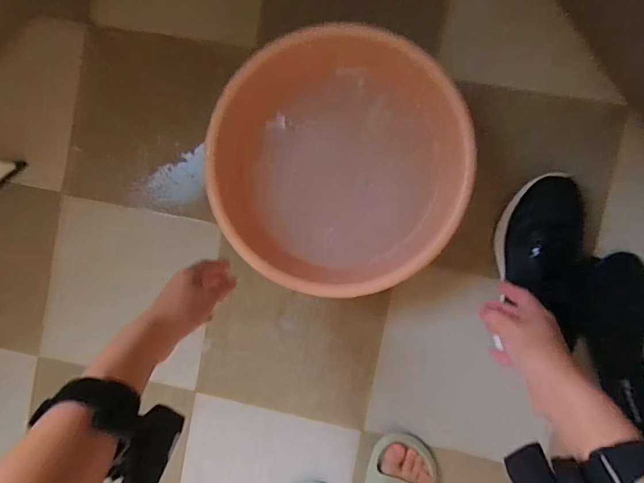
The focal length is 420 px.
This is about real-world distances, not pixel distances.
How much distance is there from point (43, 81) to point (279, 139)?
42.7 centimetres

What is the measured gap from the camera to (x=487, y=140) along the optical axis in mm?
788

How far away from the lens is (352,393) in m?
0.70

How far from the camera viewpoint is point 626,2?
0.61 m

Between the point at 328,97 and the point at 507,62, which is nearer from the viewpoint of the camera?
the point at 328,97

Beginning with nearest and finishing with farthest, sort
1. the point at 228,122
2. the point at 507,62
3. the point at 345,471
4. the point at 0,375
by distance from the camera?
1. the point at 228,122
2. the point at 345,471
3. the point at 507,62
4. the point at 0,375

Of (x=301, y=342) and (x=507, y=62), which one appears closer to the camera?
(x=301, y=342)

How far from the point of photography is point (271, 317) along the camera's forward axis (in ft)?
2.35

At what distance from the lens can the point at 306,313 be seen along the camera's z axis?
28.08 inches

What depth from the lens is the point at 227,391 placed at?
0.72 m

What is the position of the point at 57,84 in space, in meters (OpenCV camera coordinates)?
(-0.447, -0.265, 0.702)

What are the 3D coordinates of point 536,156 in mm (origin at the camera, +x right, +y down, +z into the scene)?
(380, -150, 737)

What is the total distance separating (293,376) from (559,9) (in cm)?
76.7

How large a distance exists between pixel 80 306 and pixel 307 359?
1.409ft

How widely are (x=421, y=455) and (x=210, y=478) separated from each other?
369 millimetres

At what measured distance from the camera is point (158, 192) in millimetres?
724

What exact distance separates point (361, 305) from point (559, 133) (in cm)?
44.4

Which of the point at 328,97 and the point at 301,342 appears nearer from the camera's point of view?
the point at 328,97

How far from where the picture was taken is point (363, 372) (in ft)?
2.29

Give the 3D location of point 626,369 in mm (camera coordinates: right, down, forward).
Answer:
(460, 193, 628)

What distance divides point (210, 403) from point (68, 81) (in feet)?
1.98

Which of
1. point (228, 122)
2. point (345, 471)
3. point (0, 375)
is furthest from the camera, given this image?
point (0, 375)

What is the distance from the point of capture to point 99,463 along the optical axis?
0.27m
